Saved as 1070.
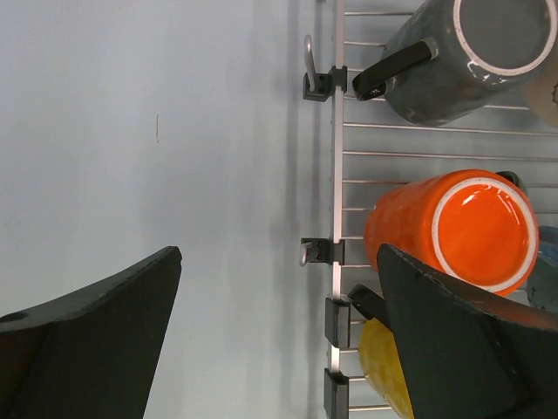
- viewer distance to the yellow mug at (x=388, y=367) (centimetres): 23.0
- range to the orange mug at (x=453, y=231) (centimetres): 20.6
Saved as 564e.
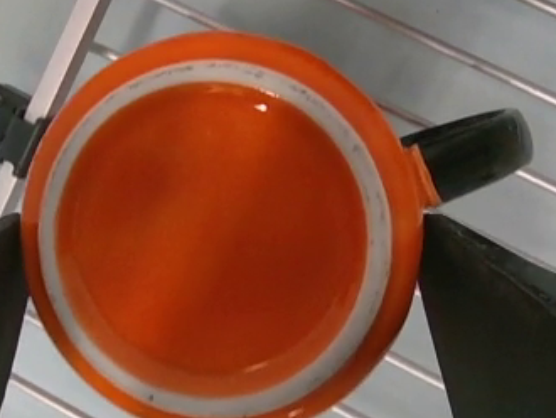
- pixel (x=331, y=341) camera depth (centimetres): 13.0
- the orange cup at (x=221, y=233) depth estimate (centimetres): 13.4
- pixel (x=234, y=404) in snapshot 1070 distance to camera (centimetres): 30.9
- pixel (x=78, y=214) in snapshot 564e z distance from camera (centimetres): 13.3
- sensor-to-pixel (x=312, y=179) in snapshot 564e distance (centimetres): 13.2
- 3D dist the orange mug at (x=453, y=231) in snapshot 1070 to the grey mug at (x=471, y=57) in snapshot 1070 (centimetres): 10.6
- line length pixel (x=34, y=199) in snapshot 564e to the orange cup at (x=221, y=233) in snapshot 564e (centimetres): 3.9
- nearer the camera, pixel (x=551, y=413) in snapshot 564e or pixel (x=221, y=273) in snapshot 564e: pixel (x=551, y=413) in snapshot 564e
